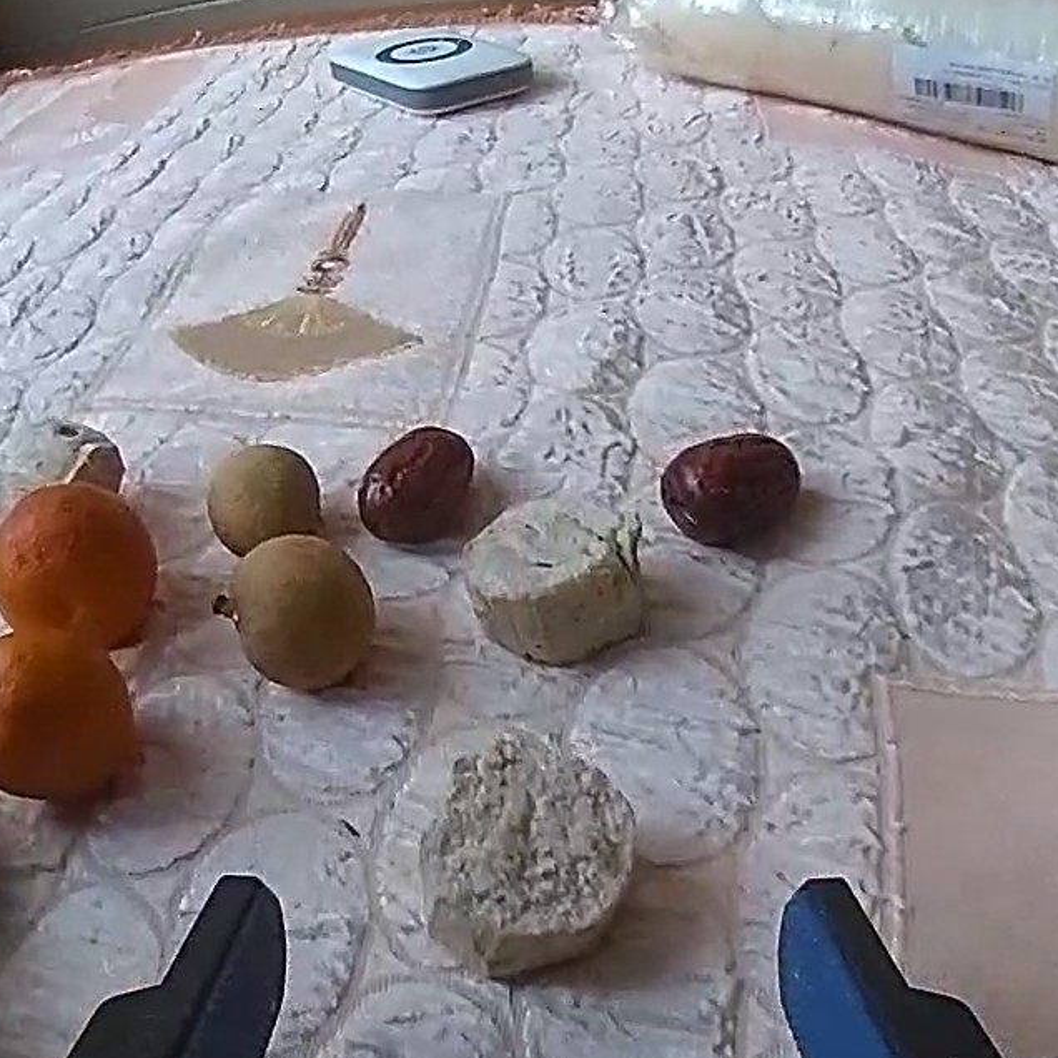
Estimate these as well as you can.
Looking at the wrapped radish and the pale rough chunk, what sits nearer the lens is the pale rough chunk.
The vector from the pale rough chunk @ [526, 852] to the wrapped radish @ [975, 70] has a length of 32.4 cm.
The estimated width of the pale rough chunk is 2.8 cm.
